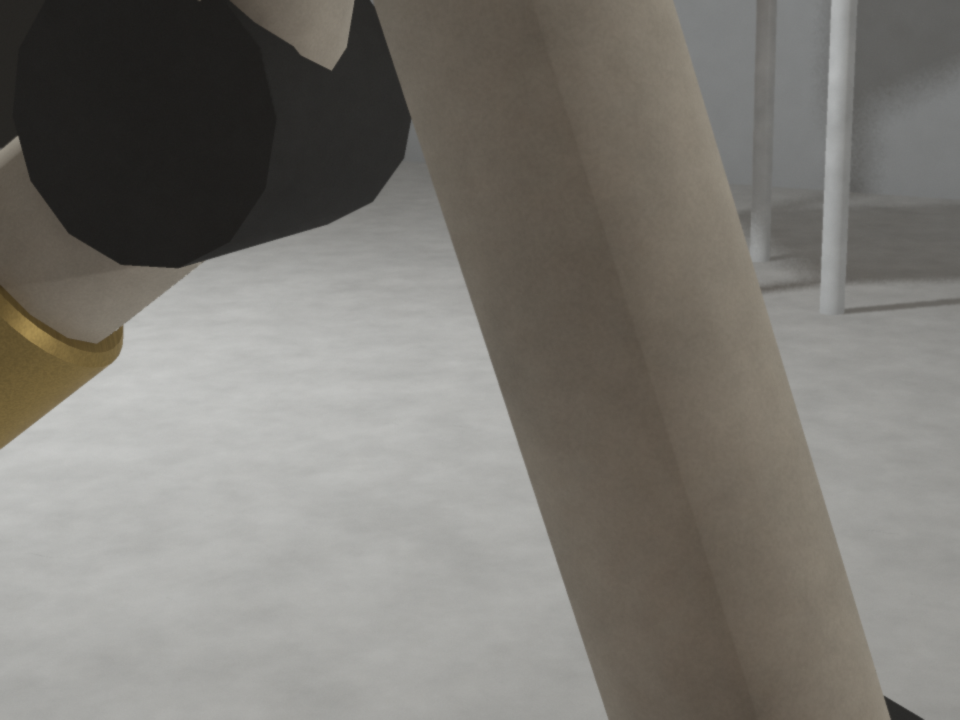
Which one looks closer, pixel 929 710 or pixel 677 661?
pixel 677 661

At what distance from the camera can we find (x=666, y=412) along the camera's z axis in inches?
10.14

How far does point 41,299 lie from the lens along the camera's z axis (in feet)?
1.181

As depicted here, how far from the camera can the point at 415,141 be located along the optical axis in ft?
11.846

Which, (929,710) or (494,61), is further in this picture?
(929,710)

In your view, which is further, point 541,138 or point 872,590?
point 872,590

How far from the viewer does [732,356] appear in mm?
262

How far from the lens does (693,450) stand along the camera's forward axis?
0.259 m

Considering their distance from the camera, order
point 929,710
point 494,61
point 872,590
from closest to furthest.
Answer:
point 494,61 < point 929,710 < point 872,590

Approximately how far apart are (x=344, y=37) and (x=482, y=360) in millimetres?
1056

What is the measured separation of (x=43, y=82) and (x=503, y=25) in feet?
0.472

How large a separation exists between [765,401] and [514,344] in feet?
0.165

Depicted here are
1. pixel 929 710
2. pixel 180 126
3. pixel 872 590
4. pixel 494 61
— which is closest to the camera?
pixel 494 61

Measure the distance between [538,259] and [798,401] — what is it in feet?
3.303

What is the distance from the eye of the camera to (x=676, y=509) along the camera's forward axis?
0.854 ft

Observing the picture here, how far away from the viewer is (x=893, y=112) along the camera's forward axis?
8.764 ft

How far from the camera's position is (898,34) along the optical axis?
2635 millimetres

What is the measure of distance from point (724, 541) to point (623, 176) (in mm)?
72

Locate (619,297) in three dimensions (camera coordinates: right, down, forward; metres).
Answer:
(0.026, -0.012, 0.255)

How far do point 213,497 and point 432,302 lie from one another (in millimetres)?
746

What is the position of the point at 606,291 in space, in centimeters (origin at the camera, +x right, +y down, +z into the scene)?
(2.4, -1.3, 25.5)

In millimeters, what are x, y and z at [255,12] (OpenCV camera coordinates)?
(-53, -82, 321)

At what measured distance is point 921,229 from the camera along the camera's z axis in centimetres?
224.0
